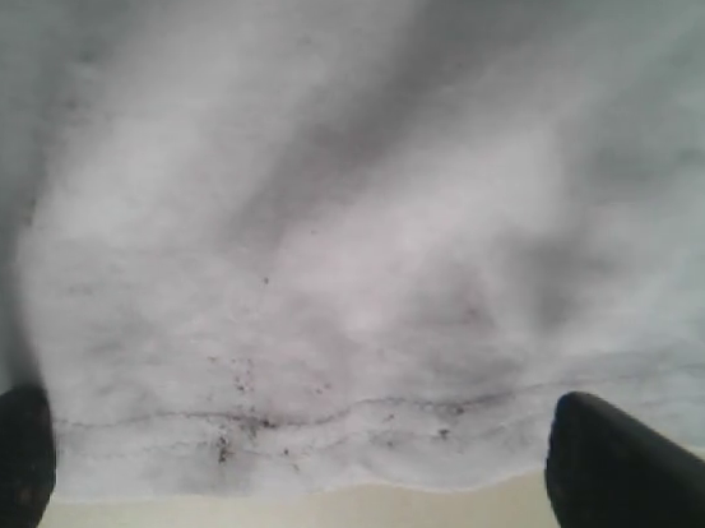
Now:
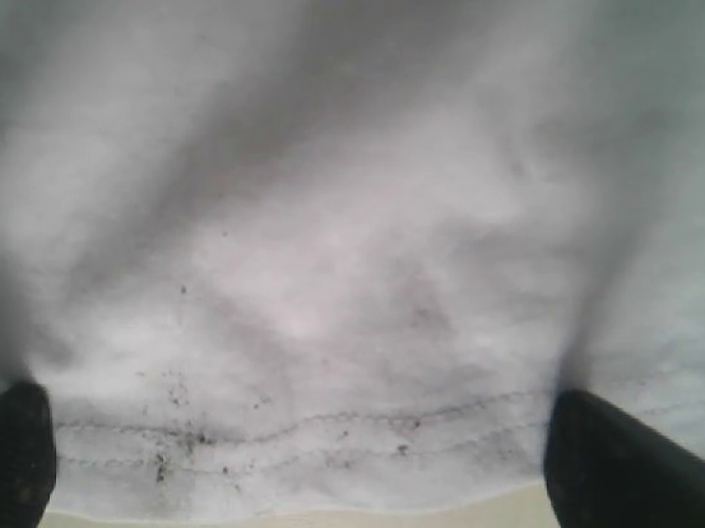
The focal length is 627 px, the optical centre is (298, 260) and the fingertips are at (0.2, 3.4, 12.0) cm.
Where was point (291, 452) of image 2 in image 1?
[343, 433]
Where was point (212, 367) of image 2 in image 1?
[280, 355]
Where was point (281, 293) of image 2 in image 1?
[350, 289]
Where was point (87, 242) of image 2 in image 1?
[177, 233]
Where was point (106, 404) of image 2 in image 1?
[174, 392]
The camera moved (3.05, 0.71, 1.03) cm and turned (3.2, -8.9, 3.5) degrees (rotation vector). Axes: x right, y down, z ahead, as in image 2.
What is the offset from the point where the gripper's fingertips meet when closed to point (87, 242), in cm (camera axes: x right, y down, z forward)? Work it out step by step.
Same point in image 1: (177, 233)
Lens distortion: small
Without the rotation = (177, 233) rotated by (-3.2, 8.9, -3.5) degrees = (276, 273)
Disparity in x = 276 − 87 = 189 px
Pixels from centre = 276 − 298 = -22 px
Depth = (focal length × move right − pixels from centre × move ahead) ÷ disparity = (627 × 3.05 − (-22) × 1.03) ÷ 189 = (1912.35 − (-22.66)) ÷ 189 = 1935.01 ÷ 189 = 10.2 cm
Right of the camera = (x − centre x) × depth ÷ focal length = (87 − 298) × 10.2 ÷ 627 = -3.4 cm
Down from the camera = (y − centre y) × depth ÷ focal length = (242 − 260) × 10.2 ÷ 627 = -0.3 cm
From the fingertips = (right, down, depth) − fingertips = (-3.4, -0.3, 10.2) − (0.2, 3.4, 12.0) = (-3.6, -3.7, -1.8) cm
Between the fingers? no
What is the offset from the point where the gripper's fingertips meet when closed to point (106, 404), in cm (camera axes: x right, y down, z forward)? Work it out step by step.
Same point in image 1: (174, 392)
Lens distortion: small
Without the rotation = (174, 392) rotated by (-3.2, 8.9, -3.5) degrees = (281, 431)
Disparity in x = 281 − 106 = 175 px
Pixels from centre = 281 − 298 = -17 px
Depth = (focal length × move right − pixels from centre × move ahead) ÷ disparity = (627 × 3.05 − (-17) × 1.03) ÷ 175 = (1912.35 − (-17.51)) ÷ 175 = 1929.86 ÷ 175 = 11.0 cm
Right of the camera = (x − centre x) × depth ÷ focal length = (106 − 298) × 11.0 ÷ 627 = -3.4 cm
Down from the camera = (y − centre y) × depth ÷ focal length = (404 − 260) × 11.0 ÷ 627 = 2.5 cm
From the fingertips = (right, down, depth) − fingertips = (-3.4, 2.5, 11.0) − (0.2, 3.4, 12.0) = (-3.6, -0.9, -1.0) cm
Between the fingers? maybe
